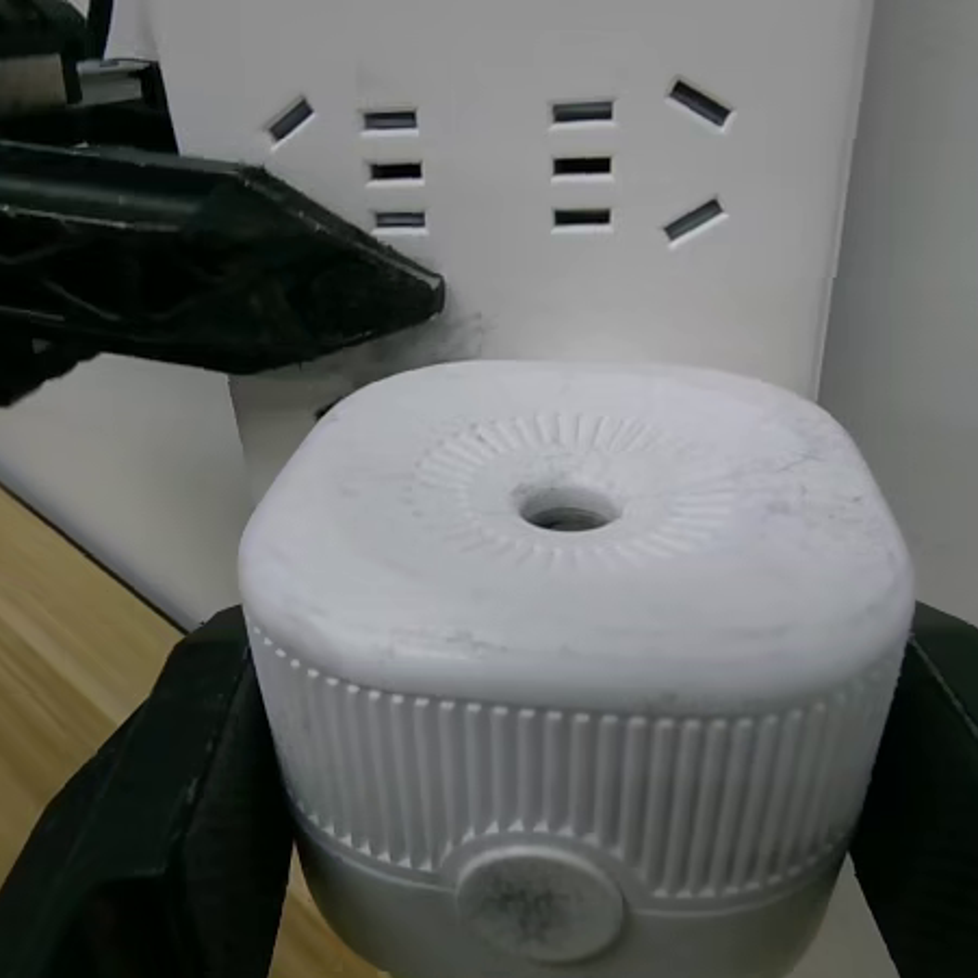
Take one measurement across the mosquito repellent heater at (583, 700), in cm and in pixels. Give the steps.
Actual size ≈ 5.0 cm
Endpoints: (263, 700), (892, 700)
Apparent size = 892 - 263 = 629 px
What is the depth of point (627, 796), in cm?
6.2
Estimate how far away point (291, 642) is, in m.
0.06
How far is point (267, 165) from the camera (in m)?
0.12
